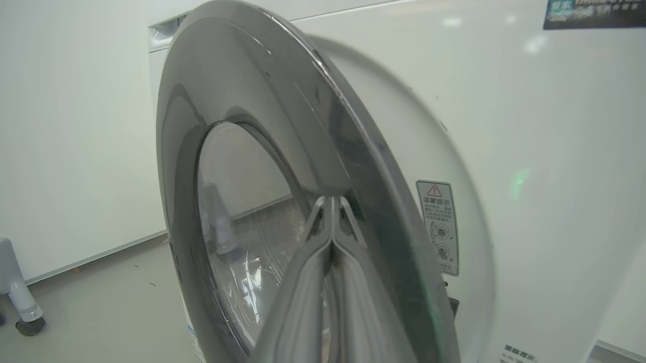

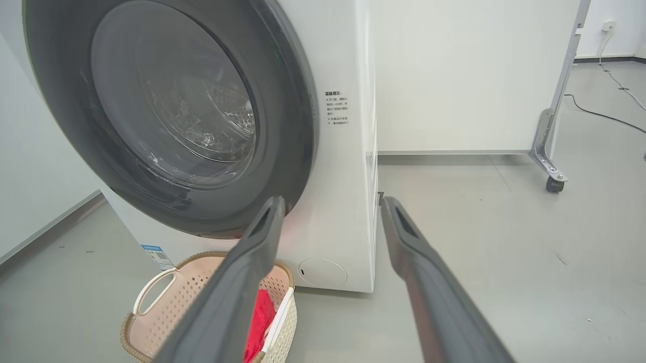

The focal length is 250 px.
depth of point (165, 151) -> 45.6 cm
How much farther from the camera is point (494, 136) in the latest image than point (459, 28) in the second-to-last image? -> 69.5 cm
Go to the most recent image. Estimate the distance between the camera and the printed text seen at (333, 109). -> 31.3 cm
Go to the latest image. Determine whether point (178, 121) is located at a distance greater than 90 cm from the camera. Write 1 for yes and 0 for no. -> 0
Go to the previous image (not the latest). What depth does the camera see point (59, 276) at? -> 74.9 cm
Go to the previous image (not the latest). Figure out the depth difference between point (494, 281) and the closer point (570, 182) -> 2.8 cm
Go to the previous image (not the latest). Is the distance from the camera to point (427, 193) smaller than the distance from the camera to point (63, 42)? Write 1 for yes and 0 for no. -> 1
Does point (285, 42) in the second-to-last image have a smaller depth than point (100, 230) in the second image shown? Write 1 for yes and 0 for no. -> 1
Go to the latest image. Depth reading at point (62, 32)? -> 31.8 cm
